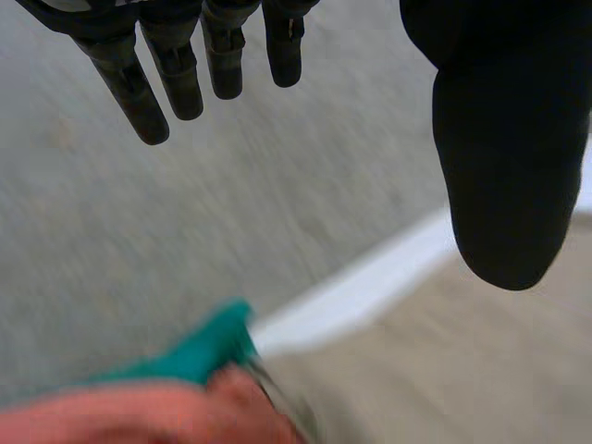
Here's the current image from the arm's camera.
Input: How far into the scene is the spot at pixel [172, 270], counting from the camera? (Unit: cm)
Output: The camera sees the spot at pixel [172, 270] at a depth of 56.0 centimeters.
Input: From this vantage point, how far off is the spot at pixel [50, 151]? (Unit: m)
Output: The z-distance from the camera to the spot at pixel [50, 151] is 0.495 meters.
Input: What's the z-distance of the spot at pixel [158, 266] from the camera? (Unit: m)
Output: The estimated depth of the spot at pixel [158, 266] from the camera is 0.553 meters.
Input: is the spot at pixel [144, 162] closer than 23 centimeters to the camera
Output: Nope
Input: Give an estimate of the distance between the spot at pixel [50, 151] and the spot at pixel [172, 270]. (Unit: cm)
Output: The estimated distance from the spot at pixel [172, 270] to the spot at pixel [50, 151] is 23.5 centimeters.
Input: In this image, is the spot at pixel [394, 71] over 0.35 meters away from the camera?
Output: Yep
